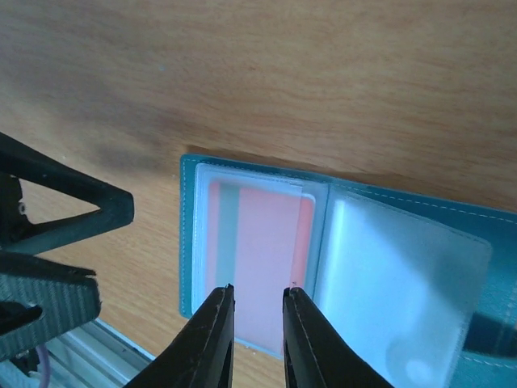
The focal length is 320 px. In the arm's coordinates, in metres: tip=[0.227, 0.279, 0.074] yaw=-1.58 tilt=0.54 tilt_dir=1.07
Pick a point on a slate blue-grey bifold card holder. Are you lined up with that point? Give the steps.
Slate blue-grey bifold card holder: pixel (409, 274)
Going straight down, the gripper lands at: (316, 244)
Offset right in the picture ≈ 0.039 m
Offset up in the picture ≈ 0.000 m
Picture right, in the arm's axes = (cos(yaw), sin(yaw)) = (cos(-1.58), sin(-1.58)) = (-0.009, -1.000)
Picture up, in the arm's axes = (-sin(yaw), cos(yaw)) = (1.000, -0.009)
Move = offset right × picture right + offset up × picture up = 0.039 × (-0.009, -1.000) + 0.000 × (1.000, -0.009) = (0.000, -0.039) m
New position = tip + move = (0.227, 0.279) + (0.000, -0.039) = (0.227, 0.240) m
Distance to move = √(0.000² + (-0.039)²) = 0.039 m
Lined up (within 0.02 m)? 0.039 ≥ 0.02, so no
